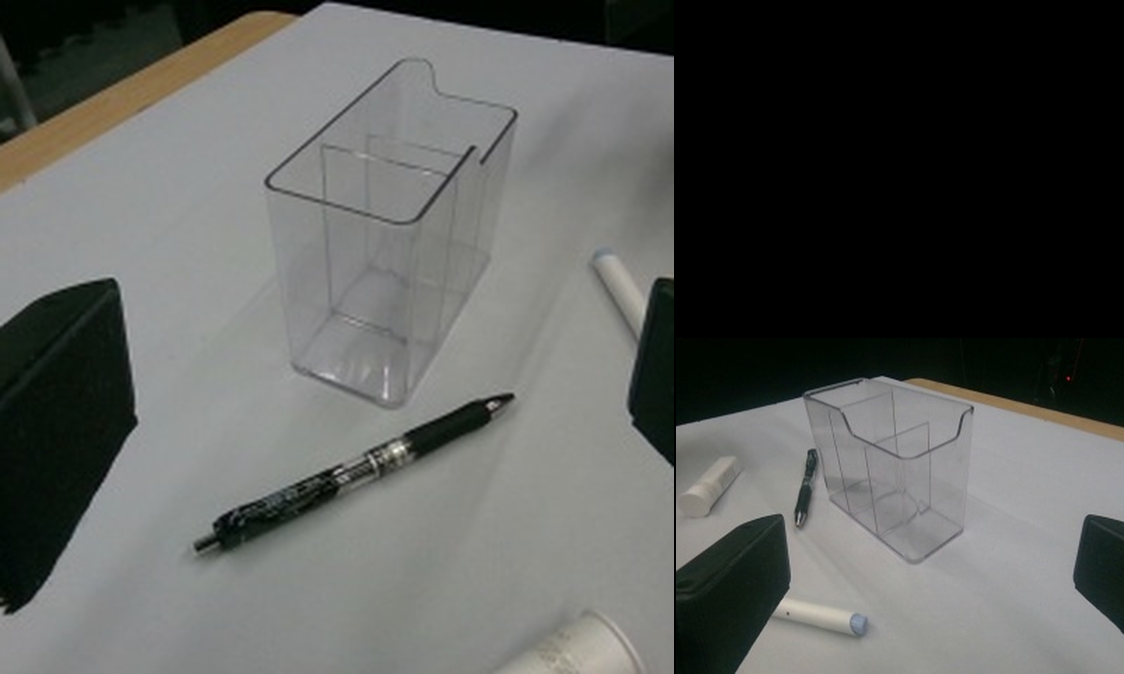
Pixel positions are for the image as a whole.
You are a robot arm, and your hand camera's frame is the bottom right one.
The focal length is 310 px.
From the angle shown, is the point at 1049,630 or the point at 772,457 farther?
the point at 772,457

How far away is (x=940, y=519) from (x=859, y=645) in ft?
0.319

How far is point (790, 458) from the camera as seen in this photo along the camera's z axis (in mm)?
377

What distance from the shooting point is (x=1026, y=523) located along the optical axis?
10.03 inches

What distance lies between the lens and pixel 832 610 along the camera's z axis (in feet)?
0.597

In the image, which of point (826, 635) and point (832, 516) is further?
point (832, 516)

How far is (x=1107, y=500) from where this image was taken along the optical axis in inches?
10.81

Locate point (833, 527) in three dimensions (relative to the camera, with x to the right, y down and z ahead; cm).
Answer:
(-5.8, 1.9, 26.4)

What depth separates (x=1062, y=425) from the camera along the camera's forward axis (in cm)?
41.3

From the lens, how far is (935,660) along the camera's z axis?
165 mm

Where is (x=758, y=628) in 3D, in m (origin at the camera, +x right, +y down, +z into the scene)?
(-0.034, 0.029, 0.072)

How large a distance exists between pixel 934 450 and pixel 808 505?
0.154m

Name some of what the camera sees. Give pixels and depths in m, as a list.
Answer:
- box (896, 464): 0.179 m
- marker (819, 616): 0.181 m

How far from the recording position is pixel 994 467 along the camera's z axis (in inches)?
13.13

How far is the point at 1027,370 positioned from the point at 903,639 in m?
1.812

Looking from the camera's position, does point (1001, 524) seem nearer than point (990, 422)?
Yes

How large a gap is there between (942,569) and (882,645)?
0.069m

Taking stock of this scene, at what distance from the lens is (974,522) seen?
0.851 feet
